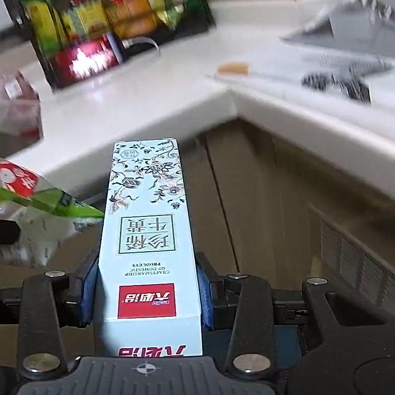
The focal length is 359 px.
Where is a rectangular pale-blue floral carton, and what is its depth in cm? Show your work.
Pixel: (146, 219)
Edges: (100, 251), (192, 246)
Size in the image = √((192 - 100)² + (251 - 246)²) = 92 px
Real size ≈ 3.5 cm
Depth = focal length · real size / size in the image = 359 · 3.5 / 92 = 13.7 cm
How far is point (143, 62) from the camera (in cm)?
70.7
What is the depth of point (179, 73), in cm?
54.5
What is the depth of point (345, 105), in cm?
26.8
